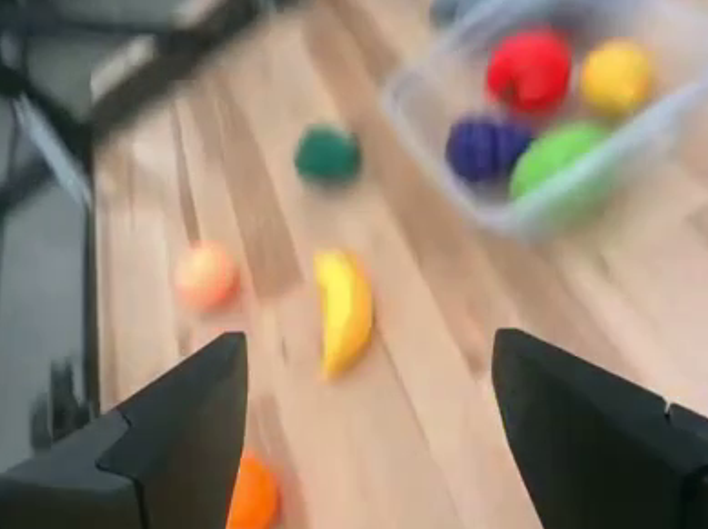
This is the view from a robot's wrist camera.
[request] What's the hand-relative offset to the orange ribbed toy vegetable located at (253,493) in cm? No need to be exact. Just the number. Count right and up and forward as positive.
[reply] [-5, -22, 20]
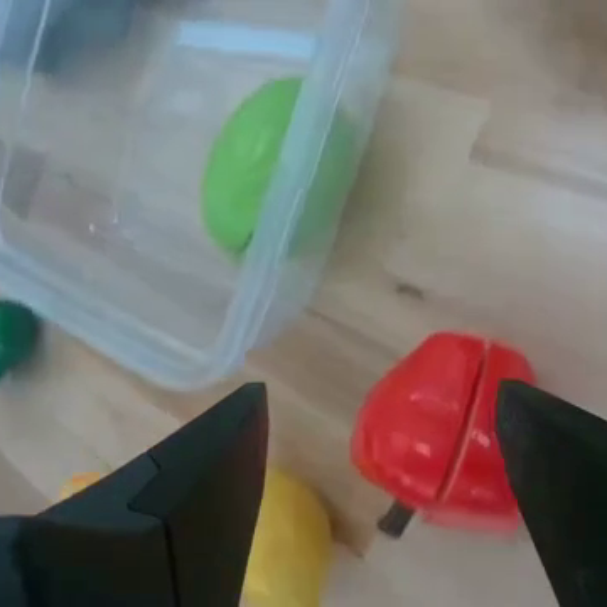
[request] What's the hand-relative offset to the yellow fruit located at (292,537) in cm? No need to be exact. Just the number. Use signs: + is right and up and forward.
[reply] [-2, -9, 5]
